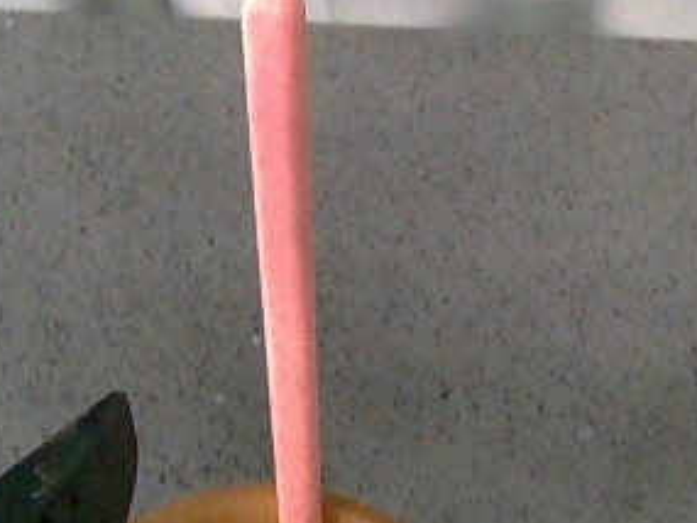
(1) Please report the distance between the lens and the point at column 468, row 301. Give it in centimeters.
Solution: 33.4 cm
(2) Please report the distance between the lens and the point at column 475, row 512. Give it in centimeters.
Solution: 29.3 cm
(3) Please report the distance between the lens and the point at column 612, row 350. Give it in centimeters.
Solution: 31.9 cm
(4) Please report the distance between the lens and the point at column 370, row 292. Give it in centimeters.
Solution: 33.9 cm
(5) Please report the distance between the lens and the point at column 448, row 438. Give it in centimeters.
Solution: 30.7 cm
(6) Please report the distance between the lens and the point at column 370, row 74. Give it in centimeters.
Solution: 39.8 cm
